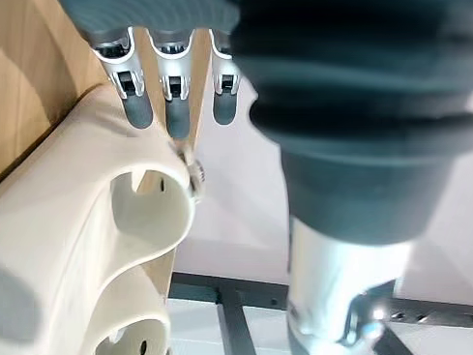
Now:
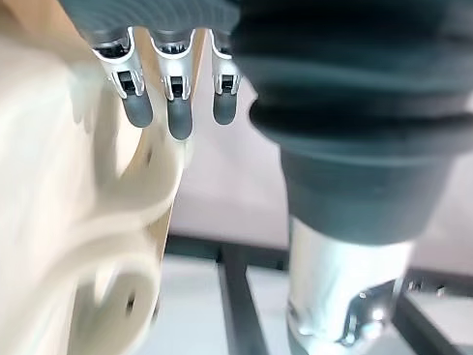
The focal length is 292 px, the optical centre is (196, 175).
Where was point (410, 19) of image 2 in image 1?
on the gripper
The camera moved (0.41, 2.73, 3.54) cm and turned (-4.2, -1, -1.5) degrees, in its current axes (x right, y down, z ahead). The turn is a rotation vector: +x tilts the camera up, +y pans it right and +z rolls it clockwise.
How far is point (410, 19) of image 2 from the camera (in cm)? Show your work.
In image 1: it moves with the camera, so can't triangulate
Depth by eye ≈ 3.9 cm
